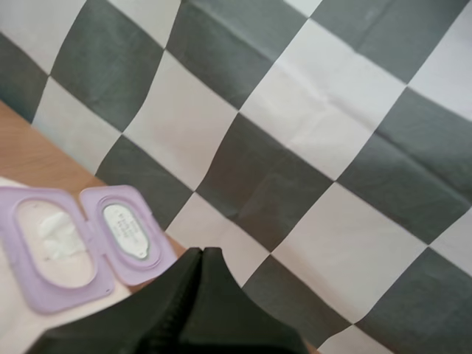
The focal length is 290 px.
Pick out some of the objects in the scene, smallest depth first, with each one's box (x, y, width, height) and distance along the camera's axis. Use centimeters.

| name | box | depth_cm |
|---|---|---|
| wet wipes pack | [0, 186, 176, 127] | 22.2 |
| checkered cloth | [0, 0, 472, 354] | 37.0 |

